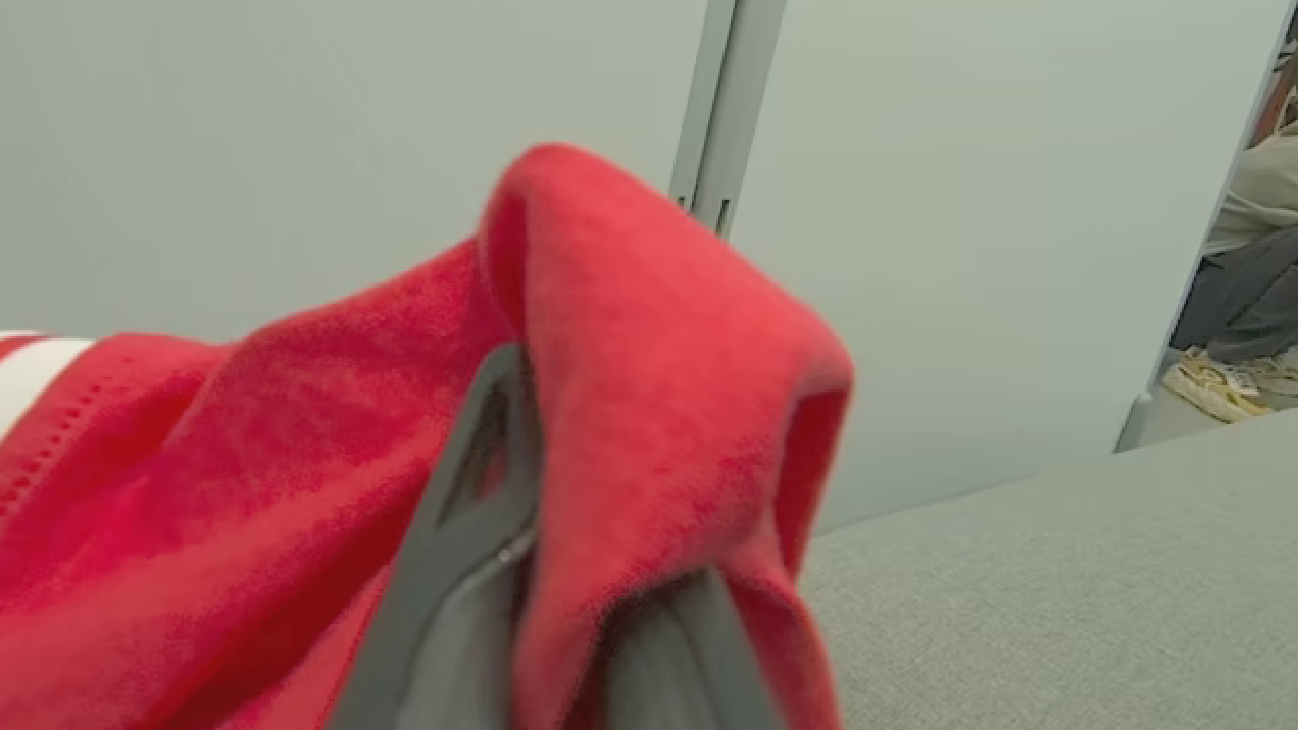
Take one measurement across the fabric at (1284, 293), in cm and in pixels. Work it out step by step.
Actual size ≈ 23.7 cm
Edge pixels: (1274, 232), (1293, 342)
Apparent size = √((1293 − 1274)² + (342 − 232)²) = 112 px
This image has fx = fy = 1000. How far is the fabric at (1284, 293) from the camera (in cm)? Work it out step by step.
Distance from the camera = focal length × actual size / apparent size = 1000 × 23.7 / 112 = 211.6 cm
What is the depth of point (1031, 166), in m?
1.03
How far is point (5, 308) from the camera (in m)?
0.52
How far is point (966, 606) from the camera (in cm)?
53.3
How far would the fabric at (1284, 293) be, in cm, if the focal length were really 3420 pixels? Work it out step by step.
Distance from the camera = focal length × actual size / apparent size = 3420 × 23.7 / 112 = 723.7 cm
